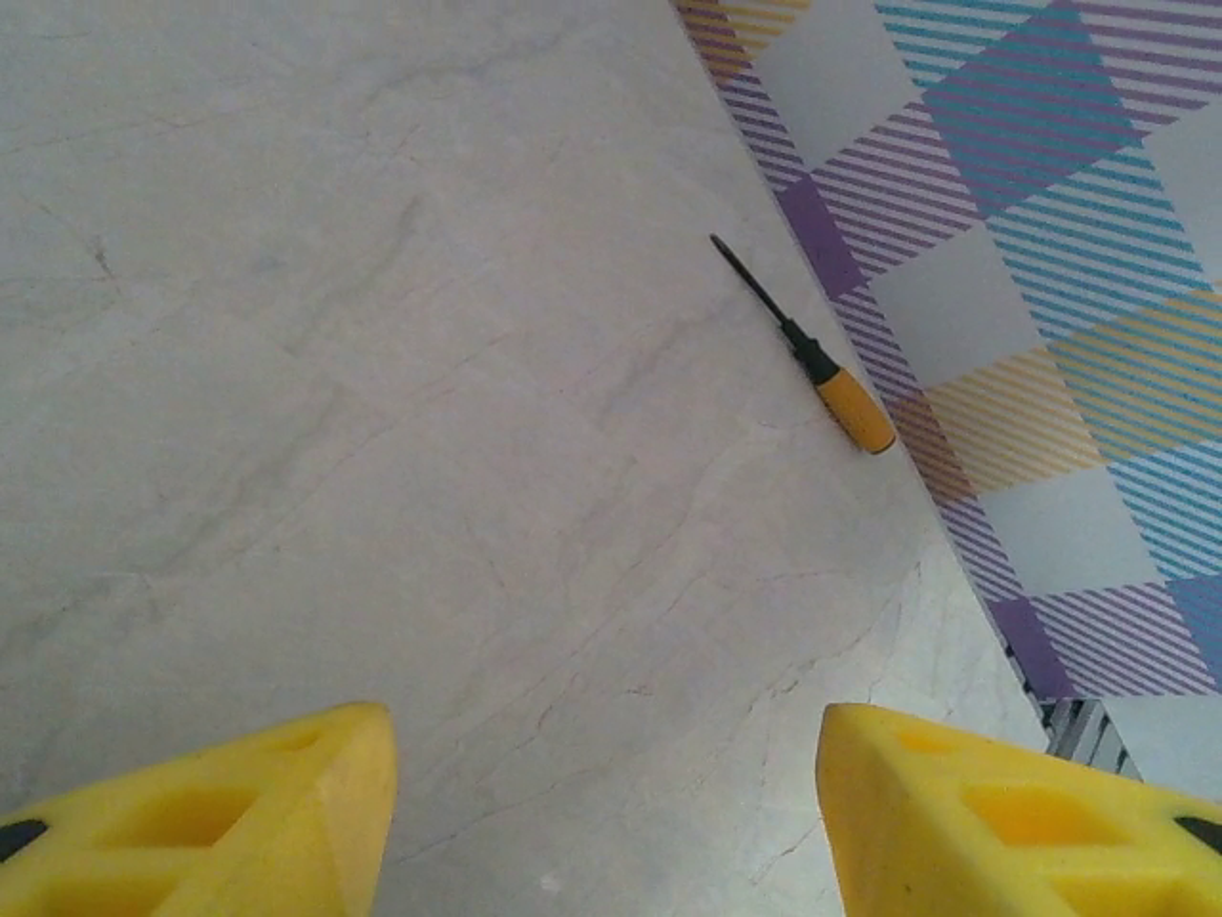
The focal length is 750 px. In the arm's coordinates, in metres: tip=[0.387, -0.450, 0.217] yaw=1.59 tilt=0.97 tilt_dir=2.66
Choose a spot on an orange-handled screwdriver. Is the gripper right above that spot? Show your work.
Orange-handled screwdriver: pixel (818, 358)
Going straight down, the gripper lands at: (266, 742)
Gap right in the image ≈ 0.270 m
Gap up in the image ≈ 0.206 m
Image right, in the arm's axes = (cos(yaw), sin(yaw)) = (cos(1.59), sin(1.59)) = (-0.019, 1.000)
Image up, in the arm's axes = (-sin(yaw), cos(yaw)) = (-1.000, -0.019)
Move = gap right * image right + gap up * image up = 0.270 * (-0.019, 1.000) + 0.206 * (-1.000, -0.019) = (-0.211, 0.266) m
New position = tip + move = (0.387, -0.450) + (-0.211, 0.266) = (0.176, -0.184) m
Length of the move = sqrt((-0.211)^2 + 0.266^2) = 0.340 m
Lined up (within 0.02 m)? 0.340 >= 0.02, so no
